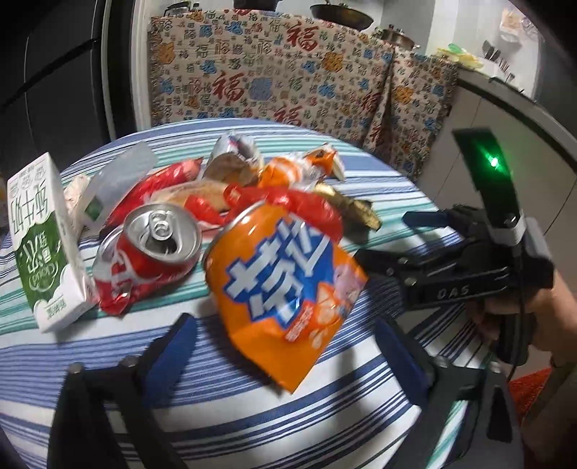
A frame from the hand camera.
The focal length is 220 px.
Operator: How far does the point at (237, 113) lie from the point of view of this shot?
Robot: Roughly 68.3cm.
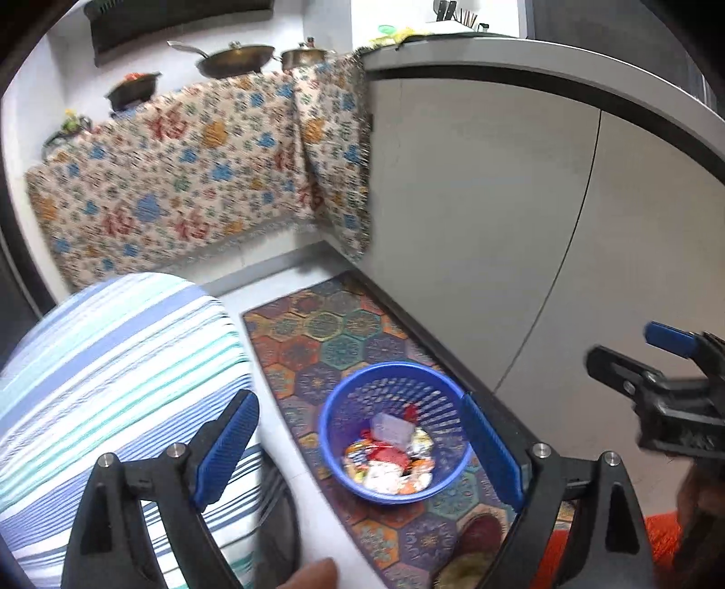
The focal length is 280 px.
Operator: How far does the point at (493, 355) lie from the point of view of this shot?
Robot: Roughly 54.6cm.
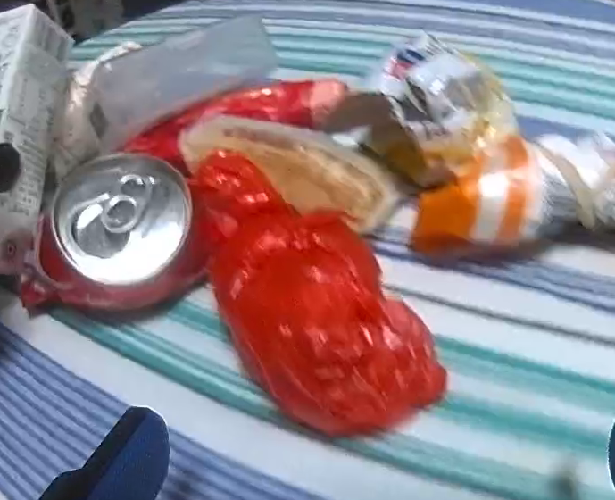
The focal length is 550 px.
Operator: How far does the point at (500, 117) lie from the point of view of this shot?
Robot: Roughly 18.2cm.
